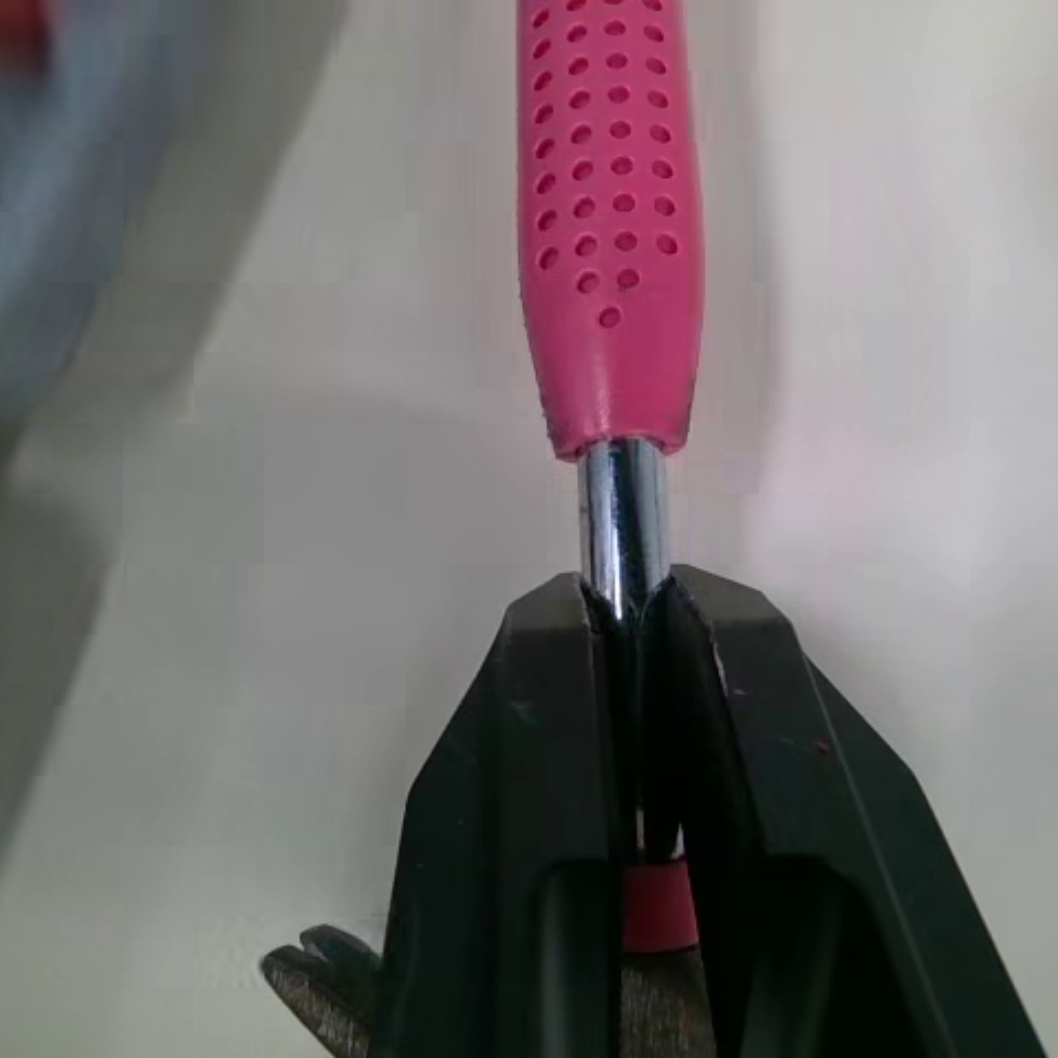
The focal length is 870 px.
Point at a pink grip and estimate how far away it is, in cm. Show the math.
Pixel: (609, 219)
Opposite edges: (518, 230), (701, 228)
Apparent size = sqrt((701 - 518)**2 + (230 - 228)**2) = 183 px
True size ~ 2.2 cm
Depth = focal length * true size / apparent size = 870 * 2.2 / 183 = 10.5 cm
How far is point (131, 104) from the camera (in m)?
0.122
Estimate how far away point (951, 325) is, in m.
0.134
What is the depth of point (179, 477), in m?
0.120
